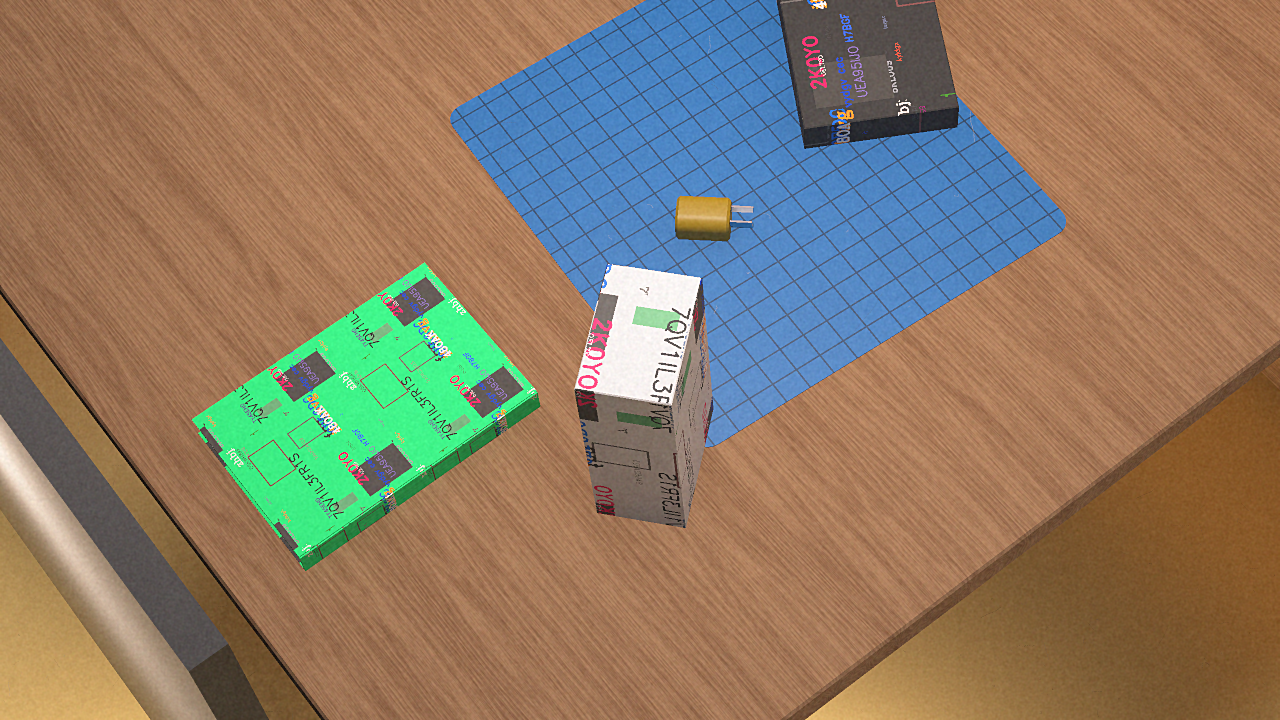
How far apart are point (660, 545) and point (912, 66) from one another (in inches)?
16.48

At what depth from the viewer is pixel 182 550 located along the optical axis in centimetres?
247.0

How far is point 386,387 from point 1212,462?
3.282 feet

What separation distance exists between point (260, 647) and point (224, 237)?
0.663m

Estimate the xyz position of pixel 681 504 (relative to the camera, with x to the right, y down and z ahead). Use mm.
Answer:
(28, 97, 1690)

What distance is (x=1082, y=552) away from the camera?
2.406 meters

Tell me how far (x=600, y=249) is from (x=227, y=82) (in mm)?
332

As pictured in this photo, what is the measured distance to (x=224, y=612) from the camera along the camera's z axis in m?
2.435

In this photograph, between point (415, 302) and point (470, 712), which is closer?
point (470, 712)

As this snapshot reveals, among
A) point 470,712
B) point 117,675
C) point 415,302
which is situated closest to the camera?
point 470,712

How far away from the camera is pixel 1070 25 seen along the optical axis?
1.908 meters

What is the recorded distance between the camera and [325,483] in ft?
5.690

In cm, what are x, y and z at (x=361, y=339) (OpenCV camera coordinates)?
(-19.8, -1.5, 178.9)

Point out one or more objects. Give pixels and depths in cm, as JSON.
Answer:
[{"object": "charger", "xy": [707, 218], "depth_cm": 181.3}, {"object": "box", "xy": [646, 394], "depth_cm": 157.1}]

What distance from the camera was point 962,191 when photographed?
1841 mm

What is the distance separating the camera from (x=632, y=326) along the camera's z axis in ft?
5.236

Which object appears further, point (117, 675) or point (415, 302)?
point (117, 675)

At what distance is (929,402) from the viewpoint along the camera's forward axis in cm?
175.9
